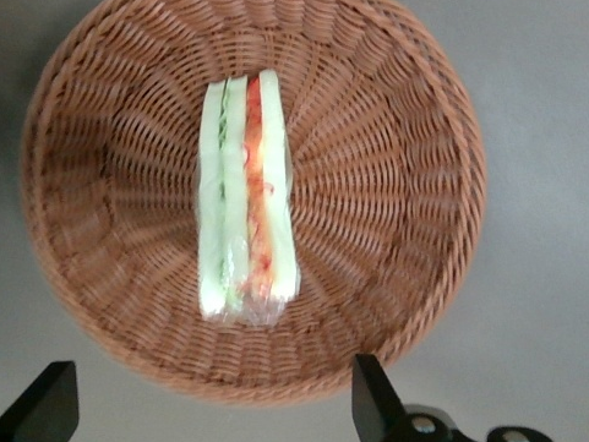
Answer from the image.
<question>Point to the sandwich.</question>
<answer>247,197</answer>
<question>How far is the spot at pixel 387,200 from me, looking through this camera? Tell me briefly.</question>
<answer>That's 34.2 cm.</answer>
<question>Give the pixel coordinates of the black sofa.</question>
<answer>I can't see the black sofa here.</answer>
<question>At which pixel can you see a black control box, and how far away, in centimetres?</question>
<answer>There isn't a black control box in this view.</answer>
